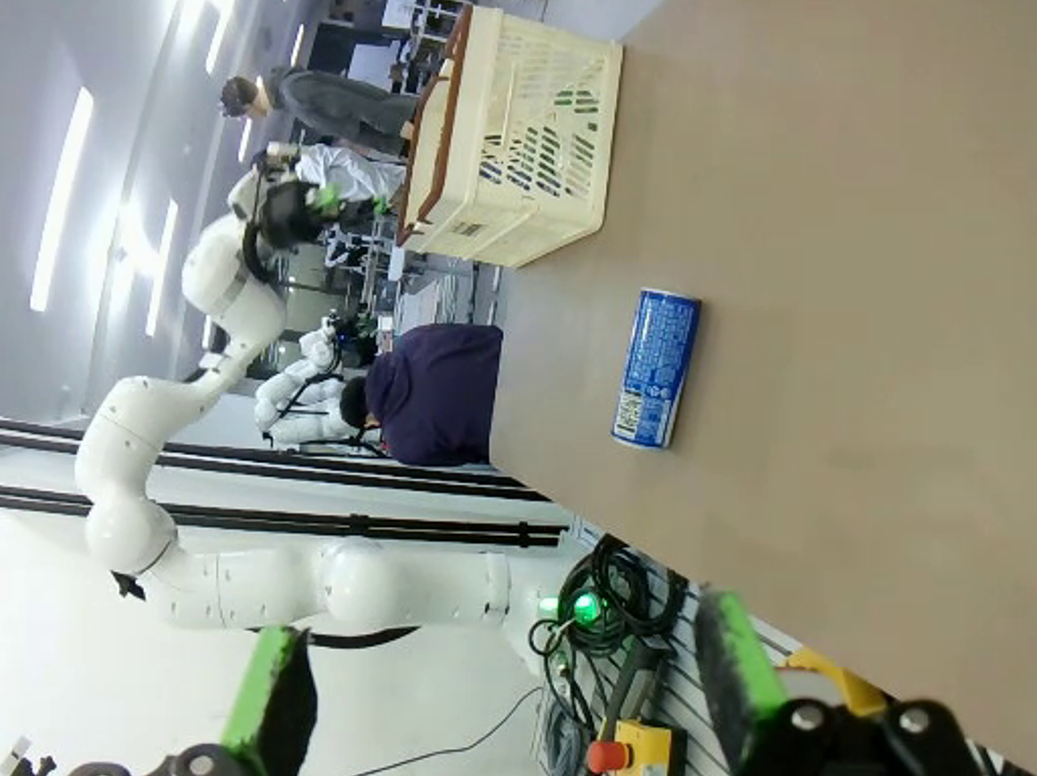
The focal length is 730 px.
teleop here, will the blue can fit between the pads at 2.8 cm open? (Y/N)
Answer:
N
The length of the blue can is what? Measure in cm. Number only.
Answer:
13.2
How far back from the lens is the blue can? Measure in cm. Number only.
Answer:
59.3
